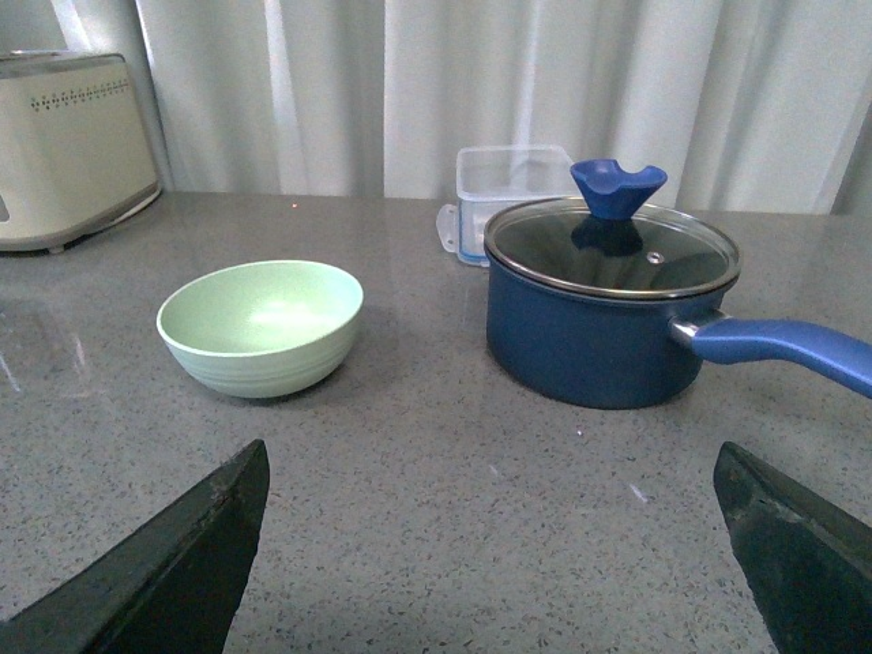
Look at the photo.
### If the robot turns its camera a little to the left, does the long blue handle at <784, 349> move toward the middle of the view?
no

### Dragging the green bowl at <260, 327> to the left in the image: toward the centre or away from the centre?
away from the centre

